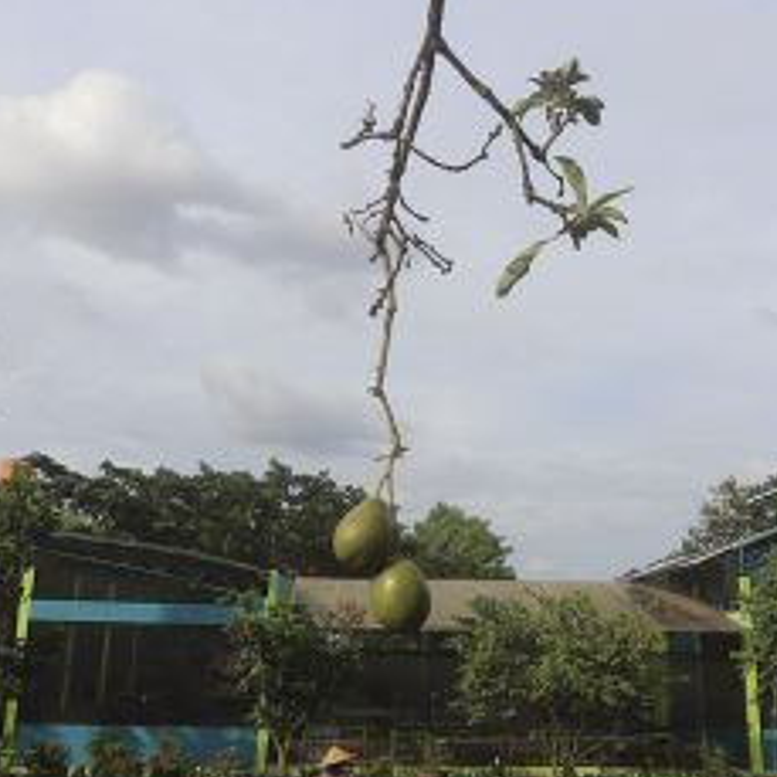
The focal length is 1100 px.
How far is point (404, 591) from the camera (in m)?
1.945
